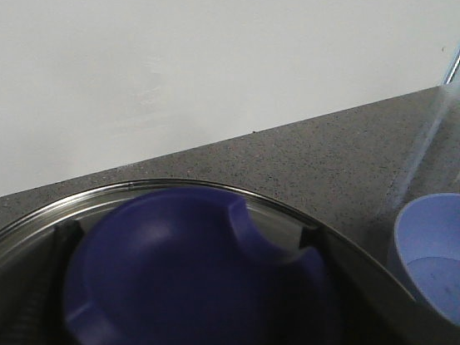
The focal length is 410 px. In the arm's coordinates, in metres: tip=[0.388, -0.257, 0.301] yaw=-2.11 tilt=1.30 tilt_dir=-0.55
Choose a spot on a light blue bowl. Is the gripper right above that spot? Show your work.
Light blue bowl: at (423, 255)
Where the gripper would land: (192, 253)
Error right in the image ≈ 0.206 m
Error up in the image ≈ 0.143 m
Image right, in the arm's axes = (cos(yaw), sin(yaw)) = (cos(-2.11), sin(-2.11)) = (-0.513, -0.858)
Image up, in the arm's axes = (-sin(yaw), cos(yaw)) = (0.858, -0.513)
Move = error right × image right + error up × image up = 0.206 × (-0.513, -0.858) + 0.143 × (0.858, -0.513) = (0.017, -0.250) m
New position = tip + move = (0.388, -0.257) + (0.017, -0.250) = (0.405, -0.507) m
Distance to move = √(0.017² + (-0.250)²) = 0.251 m
Lined up (within 0.02 m)? 0.251 ≥ 0.02, so no
